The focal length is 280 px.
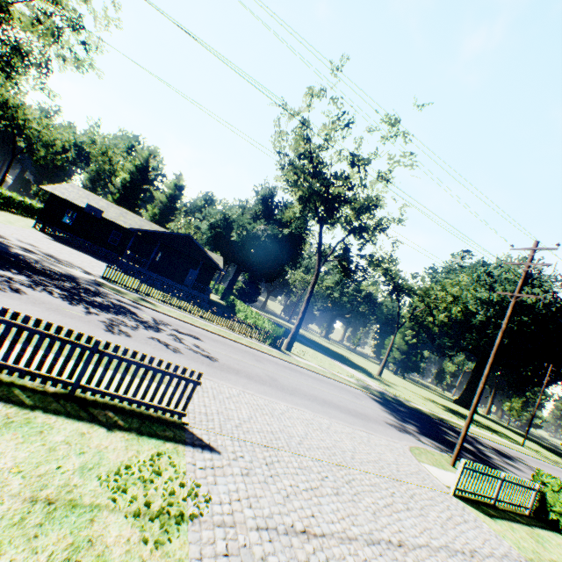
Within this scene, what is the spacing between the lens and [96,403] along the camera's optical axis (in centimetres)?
600

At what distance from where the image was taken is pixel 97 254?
34531mm

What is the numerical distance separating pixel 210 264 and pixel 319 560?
100ft

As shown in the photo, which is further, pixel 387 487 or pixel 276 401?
pixel 276 401

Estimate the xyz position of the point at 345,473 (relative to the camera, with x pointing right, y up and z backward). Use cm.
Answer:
(185, -551, -804)

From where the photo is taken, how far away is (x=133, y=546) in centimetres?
358

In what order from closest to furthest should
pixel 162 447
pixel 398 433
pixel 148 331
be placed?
1. pixel 162 447
2. pixel 148 331
3. pixel 398 433

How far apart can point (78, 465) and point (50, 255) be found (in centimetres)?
2142

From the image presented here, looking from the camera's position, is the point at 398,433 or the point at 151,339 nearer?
the point at 151,339

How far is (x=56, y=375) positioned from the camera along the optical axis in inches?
230

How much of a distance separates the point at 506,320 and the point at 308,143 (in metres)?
19.6

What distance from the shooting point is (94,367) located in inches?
239

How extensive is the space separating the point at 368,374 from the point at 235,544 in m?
40.0

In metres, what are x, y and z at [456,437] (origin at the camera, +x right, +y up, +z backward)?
(13.76, -12.32, -22.08)

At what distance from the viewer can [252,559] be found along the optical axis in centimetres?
414

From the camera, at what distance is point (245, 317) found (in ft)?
107

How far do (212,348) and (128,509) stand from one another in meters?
11.2

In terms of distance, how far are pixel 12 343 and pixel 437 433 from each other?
2438 cm

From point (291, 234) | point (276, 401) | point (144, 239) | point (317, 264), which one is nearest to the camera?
point (276, 401)

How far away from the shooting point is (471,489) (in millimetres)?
10555

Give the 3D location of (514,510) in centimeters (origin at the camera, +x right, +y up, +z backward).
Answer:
(952, -937, -1147)

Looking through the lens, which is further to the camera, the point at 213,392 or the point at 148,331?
the point at 148,331

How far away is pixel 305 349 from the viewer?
114 feet
